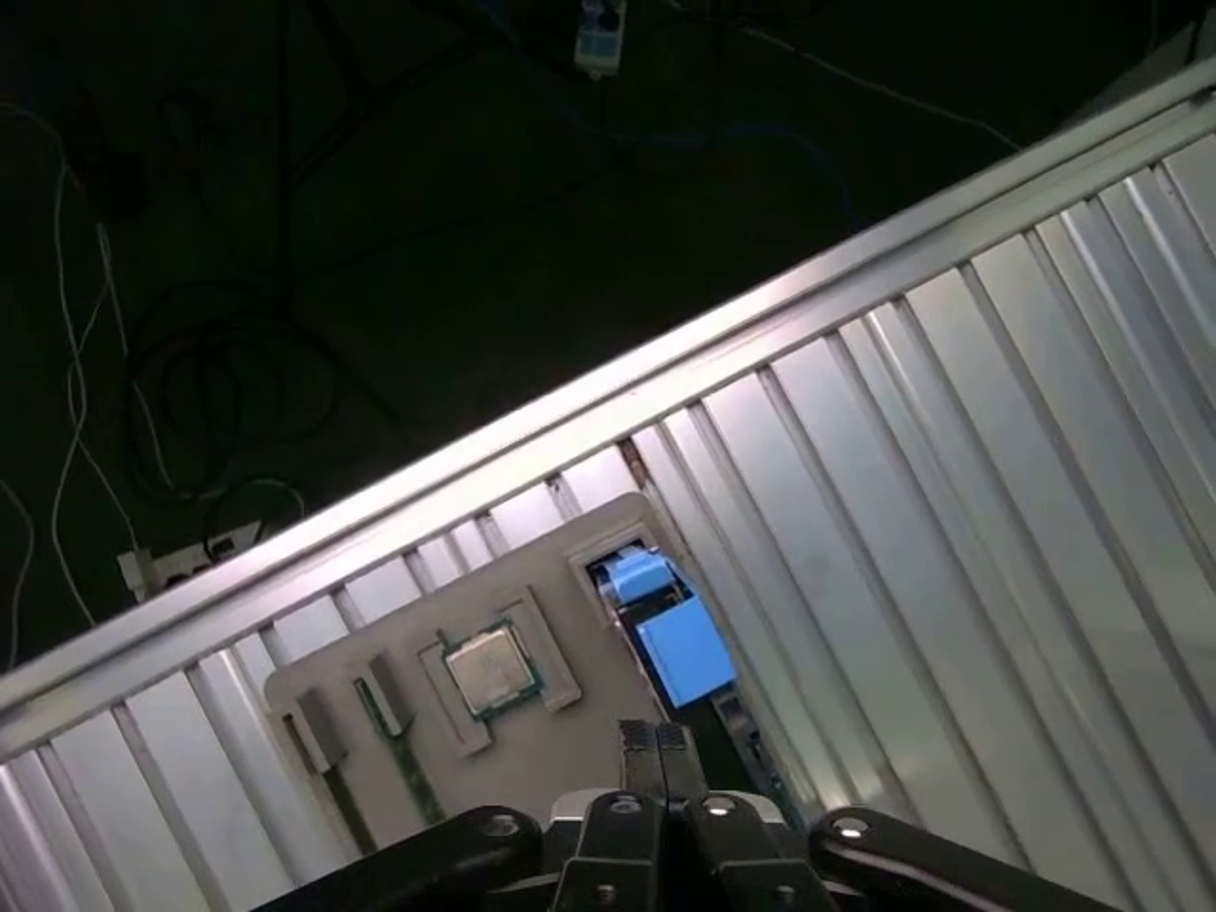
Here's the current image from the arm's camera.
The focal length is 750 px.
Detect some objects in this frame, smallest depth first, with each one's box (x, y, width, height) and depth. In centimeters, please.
blue plastic part: [608, 551, 68, 55]; 21.1 cm
blue plastic part: [638, 597, 97, 112]; 21.5 cm
silver CPU processor: [445, 625, 95, 93]; 35.0 cm
white power strip: [118, 522, 144, 80]; 113.4 cm
black cable: [200, 475, 106, 91]; 117.1 cm
white cable: [66, 283, 73, 268]; 117.9 cm
black cable: [122, 279, 288, 226]; 118.4 cm
black cable: [274, 0, 20, 312]; 119.1 cm
black cable: [300, 163, 316, 114]; 119.4 cm
black cable: [293, 36, 199, 154]; 119.9 cm
black cable: [308, 0, 64, 108]; 120.2 cm

